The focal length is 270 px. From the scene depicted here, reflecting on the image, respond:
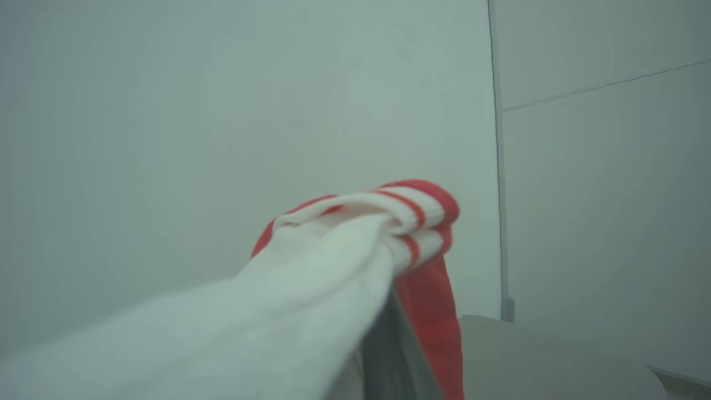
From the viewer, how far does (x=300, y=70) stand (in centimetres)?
53.0

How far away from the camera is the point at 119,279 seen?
39.3 cm

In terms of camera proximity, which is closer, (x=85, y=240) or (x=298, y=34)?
(x=85, y=240)

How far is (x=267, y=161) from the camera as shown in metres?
0.510

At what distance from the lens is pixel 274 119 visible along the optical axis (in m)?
0.513

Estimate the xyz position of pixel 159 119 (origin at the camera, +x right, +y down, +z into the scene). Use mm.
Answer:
(-304, -158, 409)

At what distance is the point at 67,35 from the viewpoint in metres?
0.326

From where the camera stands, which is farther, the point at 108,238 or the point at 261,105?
the point at 261,105

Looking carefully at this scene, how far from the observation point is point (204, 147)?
44.9 centimetres

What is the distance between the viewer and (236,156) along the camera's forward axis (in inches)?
18.92

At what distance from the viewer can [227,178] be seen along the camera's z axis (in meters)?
0.474

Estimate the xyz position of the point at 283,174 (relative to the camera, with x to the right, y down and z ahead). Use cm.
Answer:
(-14.2, -9.1, 52.5)

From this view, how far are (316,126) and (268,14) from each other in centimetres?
21.0

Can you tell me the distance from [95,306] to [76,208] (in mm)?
144

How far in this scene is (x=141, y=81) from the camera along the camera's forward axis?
38.9 cm

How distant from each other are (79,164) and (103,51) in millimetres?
162

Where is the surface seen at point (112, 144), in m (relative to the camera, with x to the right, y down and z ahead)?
(-0.353, -0.112, 0.377)

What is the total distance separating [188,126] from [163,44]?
124mm

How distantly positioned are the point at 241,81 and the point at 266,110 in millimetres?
61

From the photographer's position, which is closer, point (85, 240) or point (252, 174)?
point (85, 240)

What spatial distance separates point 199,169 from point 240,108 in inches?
5.12
